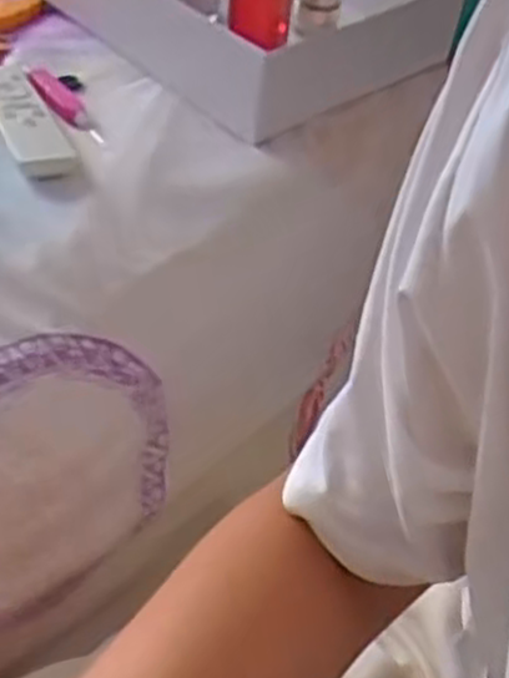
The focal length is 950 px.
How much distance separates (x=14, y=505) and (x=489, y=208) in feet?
1.01

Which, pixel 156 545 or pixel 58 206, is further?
pixel 156 545

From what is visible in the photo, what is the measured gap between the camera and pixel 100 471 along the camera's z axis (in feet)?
1.81

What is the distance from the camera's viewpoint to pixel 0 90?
0.69m

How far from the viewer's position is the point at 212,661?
35.2 cm

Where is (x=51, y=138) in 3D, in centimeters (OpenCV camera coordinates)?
(-13.7, -13.3, 65.6)

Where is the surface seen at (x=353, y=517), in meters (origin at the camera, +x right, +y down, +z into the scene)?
(0.041, 0.074, 0.388)

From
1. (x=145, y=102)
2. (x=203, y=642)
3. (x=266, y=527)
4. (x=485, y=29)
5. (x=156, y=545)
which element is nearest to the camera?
(x=485, y=29)

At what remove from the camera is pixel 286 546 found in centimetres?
39.6

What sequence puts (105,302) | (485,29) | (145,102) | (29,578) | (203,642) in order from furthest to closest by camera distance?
(145,102), (105,302), (29,578), (203,642), (485,29)

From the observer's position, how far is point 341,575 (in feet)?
1.34

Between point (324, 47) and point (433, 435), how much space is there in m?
0.45

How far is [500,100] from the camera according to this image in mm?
296

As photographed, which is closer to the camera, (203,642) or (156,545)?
(203,642)

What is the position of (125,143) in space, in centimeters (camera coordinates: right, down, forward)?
(-9.0, -13.3, 67.7)

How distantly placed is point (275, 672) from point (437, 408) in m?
0.13

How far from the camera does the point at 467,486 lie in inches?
13.59

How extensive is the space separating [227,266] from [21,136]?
0.544 feet

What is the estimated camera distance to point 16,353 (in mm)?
529

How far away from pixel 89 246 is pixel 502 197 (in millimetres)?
341

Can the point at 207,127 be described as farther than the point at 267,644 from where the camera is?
Yes

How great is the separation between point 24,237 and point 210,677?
1.056 ft

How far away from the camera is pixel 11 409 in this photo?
50.9cm
